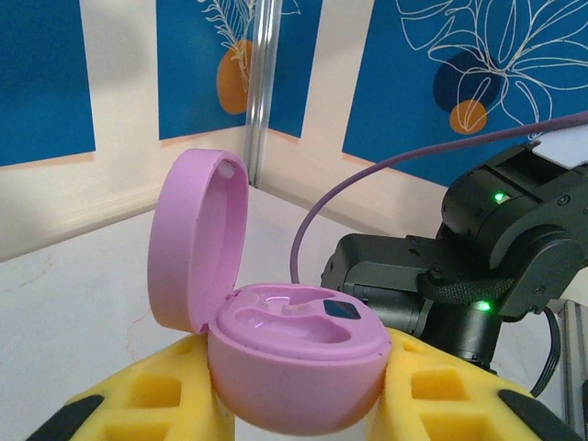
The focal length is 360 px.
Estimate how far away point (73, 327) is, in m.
0.429
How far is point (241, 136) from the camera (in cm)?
89.2
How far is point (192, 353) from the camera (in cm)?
7.3
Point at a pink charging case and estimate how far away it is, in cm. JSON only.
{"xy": [299, 353], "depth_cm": 6.2}
